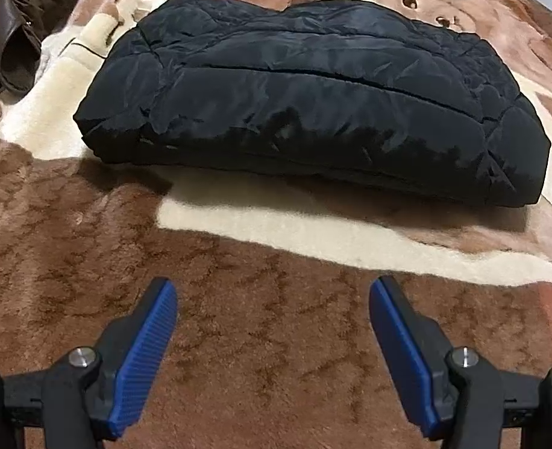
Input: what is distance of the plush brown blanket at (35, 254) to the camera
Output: 27.2 cm
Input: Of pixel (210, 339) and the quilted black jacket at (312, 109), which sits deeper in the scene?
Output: the quilted black jacket at (312, 109)
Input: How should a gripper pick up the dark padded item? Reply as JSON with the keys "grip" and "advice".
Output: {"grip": "gentle but firm", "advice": "Pinch a thick fold of the padded fabric and lift slowly so it stays folded."}
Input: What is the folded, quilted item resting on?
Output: A brown and cream plush blanket
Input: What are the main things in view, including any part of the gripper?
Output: Folded dark quilted item, plush blanket, two blue-padded gripper fingers
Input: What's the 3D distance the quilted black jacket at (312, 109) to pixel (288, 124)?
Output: 2.4 cm
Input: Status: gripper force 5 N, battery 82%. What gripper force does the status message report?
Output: The reported gripper force is 5 N.
